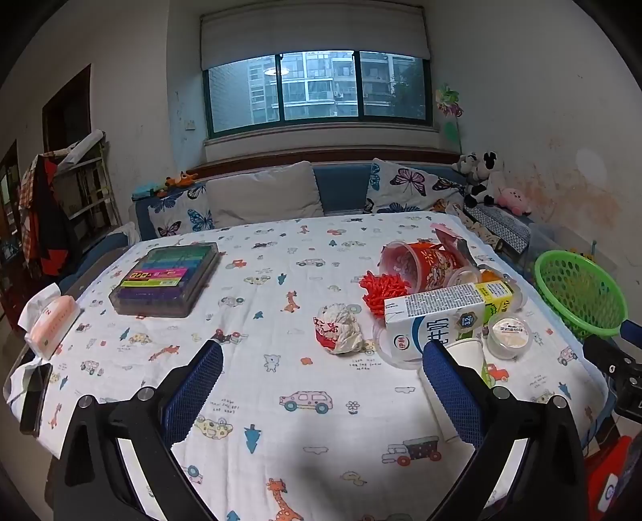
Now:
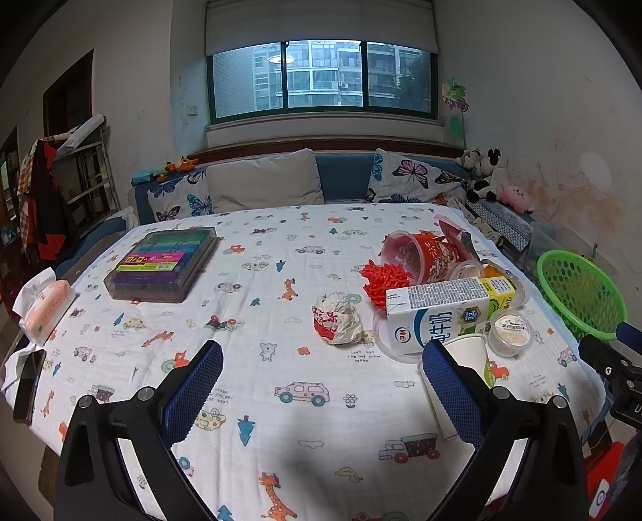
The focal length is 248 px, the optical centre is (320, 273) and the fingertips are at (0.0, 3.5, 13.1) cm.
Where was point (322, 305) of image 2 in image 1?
[322, 316]
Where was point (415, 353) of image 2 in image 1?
[414, 359]
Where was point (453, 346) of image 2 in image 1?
[451, 349]
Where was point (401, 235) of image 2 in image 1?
[398, 245]
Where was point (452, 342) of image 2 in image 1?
[450, 347]
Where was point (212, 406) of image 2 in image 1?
[219, 416]
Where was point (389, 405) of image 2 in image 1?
[391, 410]
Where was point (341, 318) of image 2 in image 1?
[341, 328]
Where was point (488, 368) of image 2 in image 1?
[486, 371]
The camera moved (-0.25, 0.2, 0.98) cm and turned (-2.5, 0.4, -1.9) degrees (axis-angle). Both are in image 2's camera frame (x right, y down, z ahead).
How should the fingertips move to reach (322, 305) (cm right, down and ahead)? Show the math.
Match in image 1: (322, 316)
Lens distortion: small
Corrected for the turn = (322, 316) rotated by (2.5, -0.4, 1.9) degrees = (319, 305)
Shift in x = 319 − 322 = -3 px, too small to triangulate
Estimated depth ≈ 27.2 cm
Right of the camera = (x − centre x) × depth ÷ focal length = (322 − 320) × 27.2 ÷ 248 = 0.2 cm
Down from the camera = (y − centre y) × depth ÷ focal length = (305 − 273) × 27.2 ÷ 248 = 3.5 cm
Offset = (right, down, depth) − fingertips = (0.2, 3.5, 27.2) − (0.0, 3.5, 13.1) = (0.2, 0.0, 14.1) cm
Between the fingers? no
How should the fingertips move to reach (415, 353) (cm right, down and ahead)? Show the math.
Match in image 1: (414, 359)
Lens distortion: small
Corrected for the turn = (414, 359) rotated by (2.5, -0.4, 1.9) degrees = (408, 350)
Shift in x = 408 − 415 = -7 px, too small to triangulate
Estimated depth ≈ 24.8 cm
Right of the camera ≈ 10.5 cm
Down from the camera ≈ 8.9 cm
Offset = (right, down, depth) − fingertips = (10.5, 8.9, 24.8) − (0.0, 3.5, 13.1) = (10.5, 5.4, 11.7) cm
Between the fingers? no
